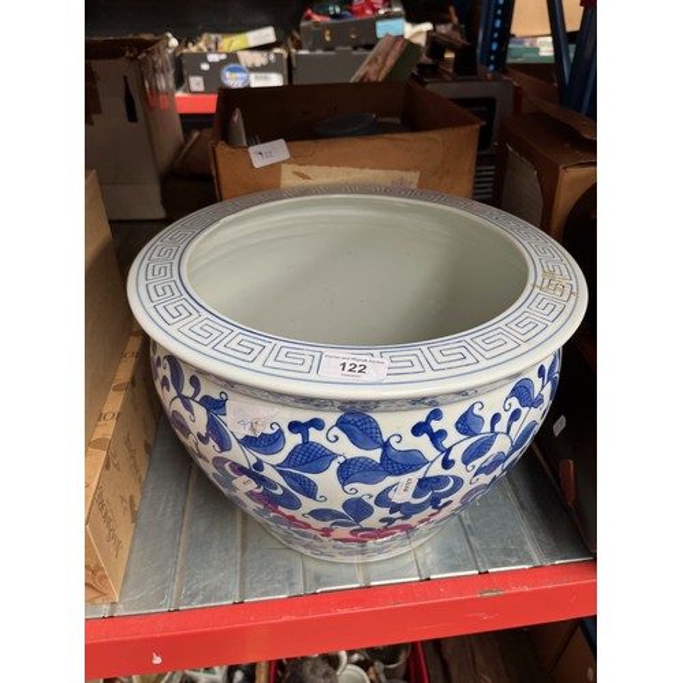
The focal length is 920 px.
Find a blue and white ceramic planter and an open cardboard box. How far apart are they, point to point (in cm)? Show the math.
Blue and white ceramic planter: at (354, 355), depth: about 80.1 cm
Open cardboard box: at (347, 159), depth: about 113.7 cm
Offset in the image plane: about 23.8 cm
Depth offset = 113.7 - 80.1 = 33.6 cm
Total distance = sqrt(offset in the image plane^2 + depth offset^2) = sqrt(23.8^2 + 33.6^2) = 41.2 cm
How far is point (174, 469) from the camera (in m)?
1.094
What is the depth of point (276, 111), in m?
1.396
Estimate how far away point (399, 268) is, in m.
1.137
